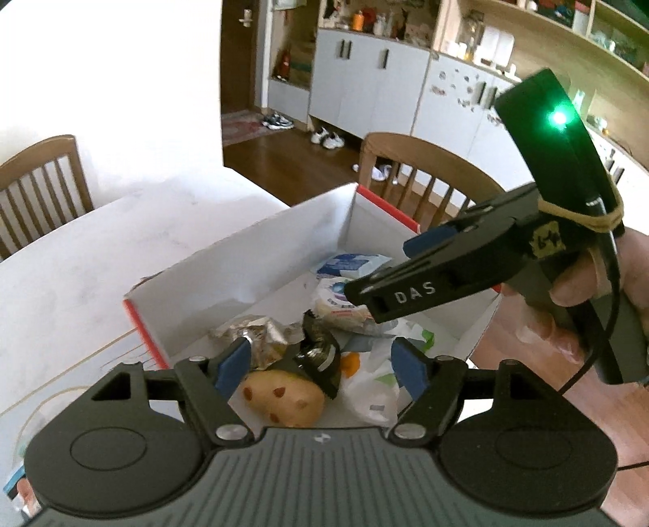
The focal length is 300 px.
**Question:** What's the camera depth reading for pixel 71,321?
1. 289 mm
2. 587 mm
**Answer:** 1

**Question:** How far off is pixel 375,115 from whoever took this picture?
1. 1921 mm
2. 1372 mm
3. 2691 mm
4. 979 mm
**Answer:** 1

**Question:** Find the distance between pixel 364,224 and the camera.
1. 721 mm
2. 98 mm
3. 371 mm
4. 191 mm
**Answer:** 3

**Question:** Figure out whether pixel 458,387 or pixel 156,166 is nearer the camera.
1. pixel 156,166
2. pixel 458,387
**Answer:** 2

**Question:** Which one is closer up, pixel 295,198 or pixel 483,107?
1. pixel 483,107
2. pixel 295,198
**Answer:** 1

